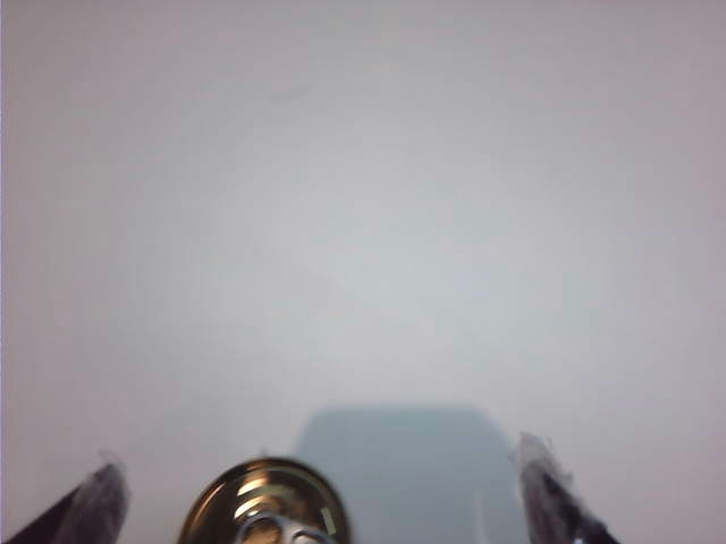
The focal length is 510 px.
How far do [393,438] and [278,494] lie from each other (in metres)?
0.058

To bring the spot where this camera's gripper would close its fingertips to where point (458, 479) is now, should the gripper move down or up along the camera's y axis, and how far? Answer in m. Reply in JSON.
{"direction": "down", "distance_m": 0.044}

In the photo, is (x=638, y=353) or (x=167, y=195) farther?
(x=167, y=195)

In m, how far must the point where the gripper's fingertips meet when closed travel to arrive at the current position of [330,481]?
0.116

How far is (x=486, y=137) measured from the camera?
0.914 feet

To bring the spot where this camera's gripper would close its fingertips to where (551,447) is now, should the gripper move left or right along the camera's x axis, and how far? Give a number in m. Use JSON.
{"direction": "right", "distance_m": 0.081}

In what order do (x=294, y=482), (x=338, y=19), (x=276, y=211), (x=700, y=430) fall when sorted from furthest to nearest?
(x=338, y=19), (x=276, y=211), (x=700, y=430), (x=294, y=482)

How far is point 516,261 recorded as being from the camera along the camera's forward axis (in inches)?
9.60

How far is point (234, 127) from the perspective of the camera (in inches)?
11.33

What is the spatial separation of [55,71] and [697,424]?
0.384 m

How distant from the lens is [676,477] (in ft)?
0.654

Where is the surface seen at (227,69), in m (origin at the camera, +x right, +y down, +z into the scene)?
(-0.085, -0.120, 0.309)

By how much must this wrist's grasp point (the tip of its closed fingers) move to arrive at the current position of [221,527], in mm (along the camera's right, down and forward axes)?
(-37, 44, 67)

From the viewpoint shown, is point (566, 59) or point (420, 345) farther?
point (566, 59)

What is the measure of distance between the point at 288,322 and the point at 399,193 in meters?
0.087

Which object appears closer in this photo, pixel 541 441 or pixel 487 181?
pixel 541 441

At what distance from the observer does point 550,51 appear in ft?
1.006

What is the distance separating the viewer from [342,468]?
0.671ft

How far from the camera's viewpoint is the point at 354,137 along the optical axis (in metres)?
0.282

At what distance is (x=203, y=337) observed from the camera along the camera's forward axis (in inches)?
9.12

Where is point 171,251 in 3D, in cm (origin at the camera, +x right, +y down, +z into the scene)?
(-9.6, -0.9, 25.2)

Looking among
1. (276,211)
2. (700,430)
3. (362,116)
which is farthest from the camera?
(362,116)

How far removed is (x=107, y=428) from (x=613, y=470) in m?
0.204

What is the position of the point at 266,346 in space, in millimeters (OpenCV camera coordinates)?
(-46, 34, 229)

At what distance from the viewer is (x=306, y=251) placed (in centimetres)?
25.0

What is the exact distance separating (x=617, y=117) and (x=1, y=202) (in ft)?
1.082
